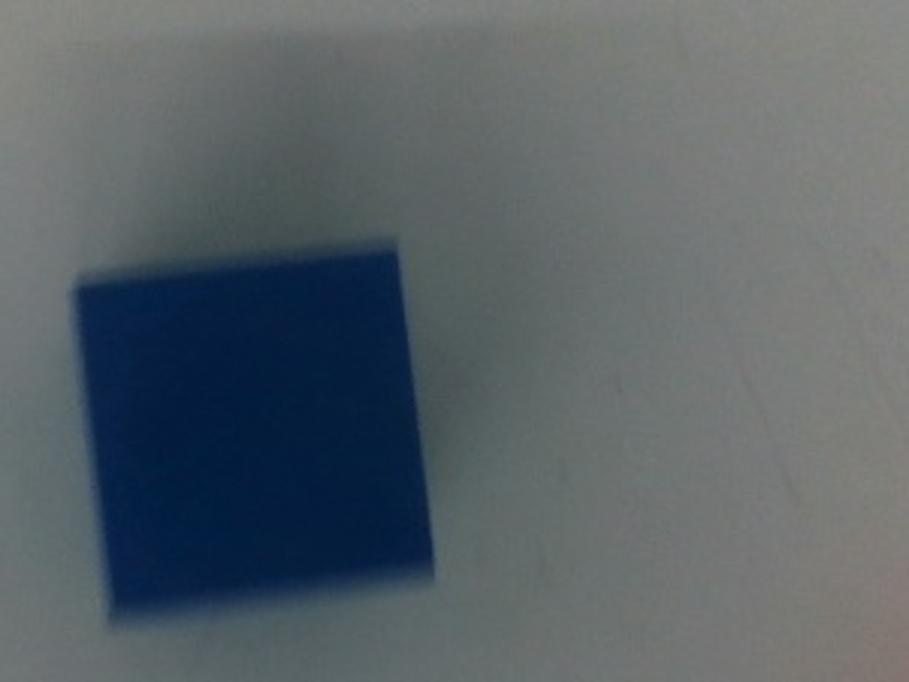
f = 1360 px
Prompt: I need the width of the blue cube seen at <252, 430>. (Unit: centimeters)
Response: Close to 4.9 cm.

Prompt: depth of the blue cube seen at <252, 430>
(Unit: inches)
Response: Approximately 7.9 in.

